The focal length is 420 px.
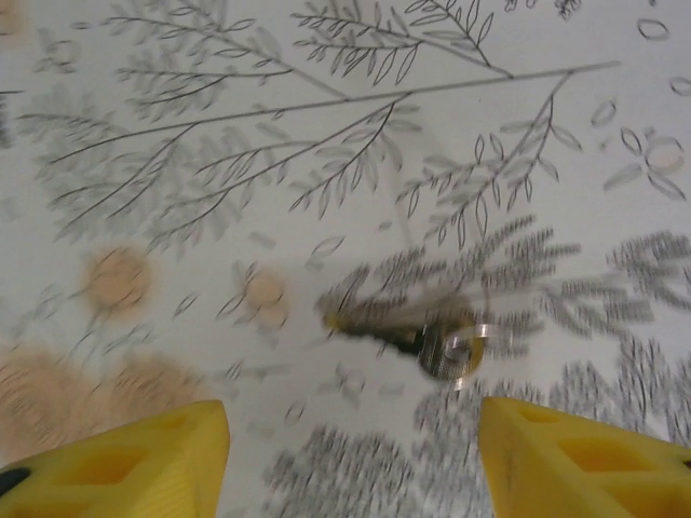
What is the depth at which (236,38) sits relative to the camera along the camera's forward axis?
0.110 meters

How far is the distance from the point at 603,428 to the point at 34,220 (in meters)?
0.154

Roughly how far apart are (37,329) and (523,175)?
150mm

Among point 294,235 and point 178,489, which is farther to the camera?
point 294,235

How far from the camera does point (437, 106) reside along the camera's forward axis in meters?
0.106

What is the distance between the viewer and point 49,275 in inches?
5.00

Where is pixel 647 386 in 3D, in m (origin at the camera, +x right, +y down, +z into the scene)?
(0.079, 0.034, 0.111)

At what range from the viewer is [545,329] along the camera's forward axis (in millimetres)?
112

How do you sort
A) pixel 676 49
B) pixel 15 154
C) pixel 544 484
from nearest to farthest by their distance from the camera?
pixel 544 484 → pixel 676 49 → pixel 15 154

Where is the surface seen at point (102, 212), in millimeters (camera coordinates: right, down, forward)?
(-72, -14, 122)

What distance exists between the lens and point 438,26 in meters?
0.103

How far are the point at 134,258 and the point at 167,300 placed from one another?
0.62 inches

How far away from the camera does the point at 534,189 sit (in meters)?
0.106

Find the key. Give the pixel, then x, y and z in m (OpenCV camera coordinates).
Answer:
(416,341), at (0.019, 0.023, 0.116)

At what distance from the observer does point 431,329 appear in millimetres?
115

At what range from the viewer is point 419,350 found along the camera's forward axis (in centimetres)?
11.7

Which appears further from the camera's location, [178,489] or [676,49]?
[676,49]

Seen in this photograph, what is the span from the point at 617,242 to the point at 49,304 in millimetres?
163
